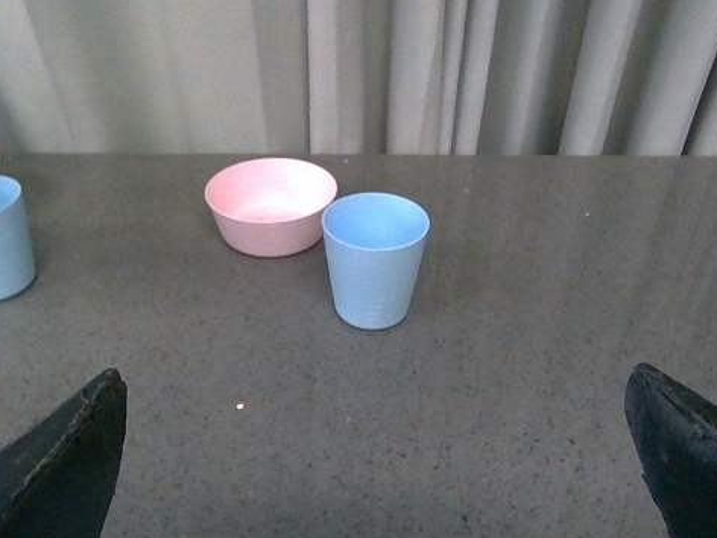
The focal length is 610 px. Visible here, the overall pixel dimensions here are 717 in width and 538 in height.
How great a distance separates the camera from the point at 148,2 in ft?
2.039

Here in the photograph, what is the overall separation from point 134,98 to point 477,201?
413 millimetres

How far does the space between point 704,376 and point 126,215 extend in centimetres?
51.5

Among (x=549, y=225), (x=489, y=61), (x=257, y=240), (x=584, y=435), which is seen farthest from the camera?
(x=489, y=61)

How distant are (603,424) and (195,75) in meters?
0.540

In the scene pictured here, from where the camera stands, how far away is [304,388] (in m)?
0.414

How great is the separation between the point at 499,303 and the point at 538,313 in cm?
3.1

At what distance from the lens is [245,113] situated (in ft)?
2.281

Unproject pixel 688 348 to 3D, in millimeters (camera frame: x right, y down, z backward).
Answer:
(244, 59, -461)

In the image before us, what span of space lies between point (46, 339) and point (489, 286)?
0.355 m

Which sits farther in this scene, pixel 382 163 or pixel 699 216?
pixel 382 163

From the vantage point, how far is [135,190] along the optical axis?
0.633 meters

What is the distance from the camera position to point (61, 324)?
17.99 inches

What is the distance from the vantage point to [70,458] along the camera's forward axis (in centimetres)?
7.8

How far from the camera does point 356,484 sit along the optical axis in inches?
13.99

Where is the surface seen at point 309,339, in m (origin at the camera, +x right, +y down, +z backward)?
(-0.037, 0.052, -0.454)

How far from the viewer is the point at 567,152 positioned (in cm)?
74.1

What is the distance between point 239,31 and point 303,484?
483 millimetres

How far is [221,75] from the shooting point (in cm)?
66.7

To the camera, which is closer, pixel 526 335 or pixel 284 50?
pixel 526 335

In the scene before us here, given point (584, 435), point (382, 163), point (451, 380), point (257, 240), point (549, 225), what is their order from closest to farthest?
point (584, 435) < point (451, 380) < point (257, 240) < point (549, 225) < point (382, 163)

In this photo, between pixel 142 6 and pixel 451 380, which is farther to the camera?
pixel 142 6

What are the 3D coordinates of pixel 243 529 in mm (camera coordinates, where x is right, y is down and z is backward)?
(-62, 141, -329)
